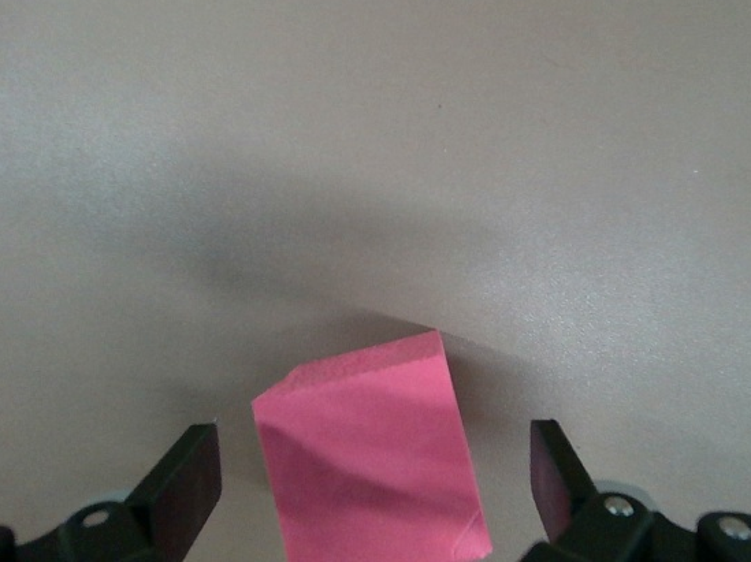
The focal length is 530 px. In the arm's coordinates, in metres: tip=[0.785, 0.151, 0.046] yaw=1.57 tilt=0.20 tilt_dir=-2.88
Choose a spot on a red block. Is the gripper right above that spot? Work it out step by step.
Red block: at (375, 460)
Spot straight below the gripper: (375, 428)
Offset right in the image ≈ 0.001 m
Offset up in the image ≈ -0.006 m
Image right, in the arm's axes = (cos(yaw), sin(yaw)) = (cos(1.57), sin(1.57)) = (0.001, 1.000)
Image up, in the arm's axes = (-sin(yaw), cos(yaw)) = (-1.000, 0.001)
Move = offset right × image right + offset up × image up = 0.001 × (0.001, 1.000) + (-0.006) × (-1.000, 0.001) = (0.006, 0.001) m
Target = tip + move = (0.785, 0.151) + (0.006, 0.001) = (0.791, 0.152) m
Length of the move = √(0.006² + 0.001²) = 0.006 m
Lined up (within 0.02 m)? 0.006 < 0.02, so yes
